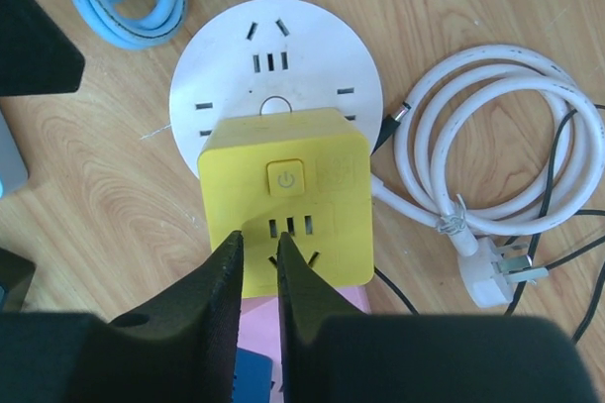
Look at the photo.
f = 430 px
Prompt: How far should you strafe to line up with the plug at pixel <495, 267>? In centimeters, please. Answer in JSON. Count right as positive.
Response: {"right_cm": 12.1}

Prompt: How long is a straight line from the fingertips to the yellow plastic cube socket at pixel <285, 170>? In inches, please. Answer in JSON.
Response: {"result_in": 1.0}

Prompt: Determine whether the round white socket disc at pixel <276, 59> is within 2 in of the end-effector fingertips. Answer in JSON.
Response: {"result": false}

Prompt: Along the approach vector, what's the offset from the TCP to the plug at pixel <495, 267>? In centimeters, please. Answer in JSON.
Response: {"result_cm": 2.9}

